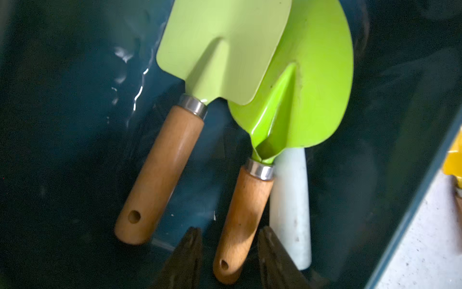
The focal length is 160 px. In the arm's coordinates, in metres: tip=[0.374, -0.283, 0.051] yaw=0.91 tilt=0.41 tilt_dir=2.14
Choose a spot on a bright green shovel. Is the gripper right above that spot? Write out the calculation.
Bright green shovel: at (292, 115)
Where the gripper would land: (230, 235)
Offset right in the picture ≈ 0.034 m
Offset up in the picture ≈ 0.065 m
Picture right, in the arm's axes = (cos(yaw), sin(yaw)) = (cos(0.91), sin(0.91)) = (0.614, 0.790)
Picture up, in the arm's axes = (-sin(yaw), cos(yaw)) = (-0.790, 0.614)
Move = offset right * picture right + offset up * picture up = 0.034 * (0.614, 0.790) + 0.065 * (-0.790, 0.614) = (-0.030, 0.067) m
Target = tip + move = (0.374, -0.283) + (-0.030, 0.067) = (0.344, -0.216) m
Distance to move = sqrt((-0.030)^2 + 0.067^2) = 0.073 m
Lined up (within 0.02 m)? 0.073 >= 0.02, so no
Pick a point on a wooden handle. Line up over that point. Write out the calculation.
Wooden handle: at (143, 209)
Where the gripper would land: (230, 235)
Offset right in the picture ≈ -0.048 m
Offset up in the picture ≈ 0.019 m
Picture right, in the arm's axes = (cos(yaw), sin(yaw)) = (cos(0.91), sin(0.91)) = (0.614, 0.790)
Picture up, in the arm's axes = (-sin(yaw), cos(yaw)) = (-0.790, 0.614)
Move = offset right * picture right + offset up * picture up = -0.048 * (0.614, 0.790) + 0.019 * (-0.790, 0.614) = (-0.044, -0.026) m
Target = tip + move = (0.374, -0.283) + (-0.044, -0.026) = (0.330, -0.309) m
Distance to move = sqrt((-0.044)^2 + (-0.026)^2) = 0.051 m
Lined up before moving (within 0.02 m)? 0.051 >= 0.02, so no
